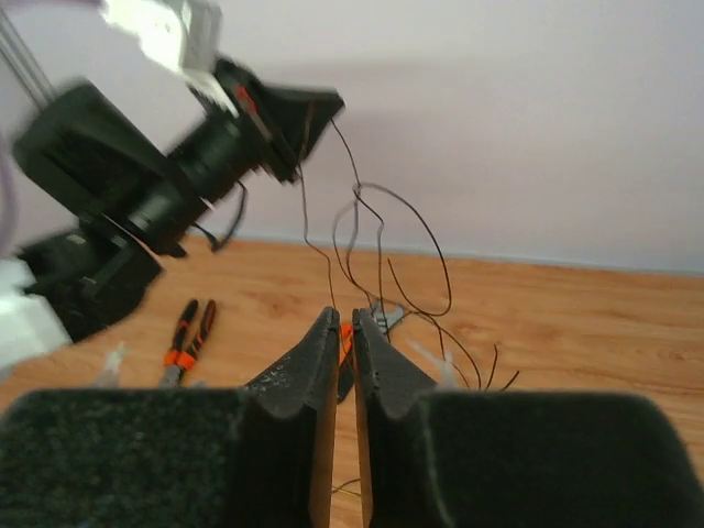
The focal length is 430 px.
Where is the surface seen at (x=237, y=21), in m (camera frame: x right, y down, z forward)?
(-0.155, -0.332, 0.588)

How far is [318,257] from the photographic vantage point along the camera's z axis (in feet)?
2.663

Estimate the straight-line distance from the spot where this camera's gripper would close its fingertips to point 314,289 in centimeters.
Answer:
61.0

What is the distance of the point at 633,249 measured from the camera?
2.203 ft

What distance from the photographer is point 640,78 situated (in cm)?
50.3

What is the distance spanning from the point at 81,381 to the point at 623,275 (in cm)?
88.8

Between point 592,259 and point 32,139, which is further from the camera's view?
point 592,259

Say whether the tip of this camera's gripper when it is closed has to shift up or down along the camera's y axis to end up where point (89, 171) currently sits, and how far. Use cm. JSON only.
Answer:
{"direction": "up", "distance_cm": 7.8}

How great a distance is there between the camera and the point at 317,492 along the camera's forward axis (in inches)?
3.19

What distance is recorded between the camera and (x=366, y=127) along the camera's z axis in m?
0.649

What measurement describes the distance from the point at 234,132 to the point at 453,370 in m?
0.444

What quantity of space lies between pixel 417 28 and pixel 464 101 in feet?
0.376

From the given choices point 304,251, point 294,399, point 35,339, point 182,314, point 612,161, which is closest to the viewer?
point 294,399

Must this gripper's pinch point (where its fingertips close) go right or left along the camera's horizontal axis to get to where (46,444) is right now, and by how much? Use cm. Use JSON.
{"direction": "left", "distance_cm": 1.6}

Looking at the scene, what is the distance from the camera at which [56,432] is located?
1.25 inches

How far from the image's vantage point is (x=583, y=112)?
0.548 m

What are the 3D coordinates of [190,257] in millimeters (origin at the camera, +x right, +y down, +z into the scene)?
(-323, -7, 872)

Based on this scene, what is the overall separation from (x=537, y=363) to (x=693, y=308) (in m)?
0.248

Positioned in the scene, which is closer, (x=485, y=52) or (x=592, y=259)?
(x=485, y=52)

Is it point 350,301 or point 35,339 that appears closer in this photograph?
point 35,339

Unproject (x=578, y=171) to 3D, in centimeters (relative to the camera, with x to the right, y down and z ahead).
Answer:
(32.7, -12.9, 60.6)

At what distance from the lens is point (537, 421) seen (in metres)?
0.032

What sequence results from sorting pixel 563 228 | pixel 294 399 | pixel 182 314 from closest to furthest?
pixel 294 399, pixel 563 228, pixel 182 314

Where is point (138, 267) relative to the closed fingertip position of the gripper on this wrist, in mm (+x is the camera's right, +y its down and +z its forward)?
(-147, -15, 160)

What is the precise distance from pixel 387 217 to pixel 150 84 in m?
0.460

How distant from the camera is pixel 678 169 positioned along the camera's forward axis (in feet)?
1.858

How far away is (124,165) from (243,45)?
1.352 feet
